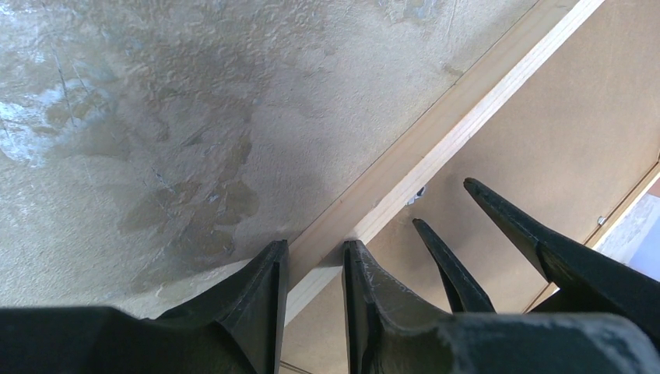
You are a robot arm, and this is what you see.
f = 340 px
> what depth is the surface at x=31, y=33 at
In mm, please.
81 millimetres
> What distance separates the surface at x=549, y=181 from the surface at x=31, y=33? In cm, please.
31.1 centimetres
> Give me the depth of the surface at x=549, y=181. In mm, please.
268 millimetres
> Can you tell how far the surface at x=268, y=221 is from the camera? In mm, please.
144 millimetres
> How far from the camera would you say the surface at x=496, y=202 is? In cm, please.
15.4 centimetres
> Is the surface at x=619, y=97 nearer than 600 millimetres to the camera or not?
yes
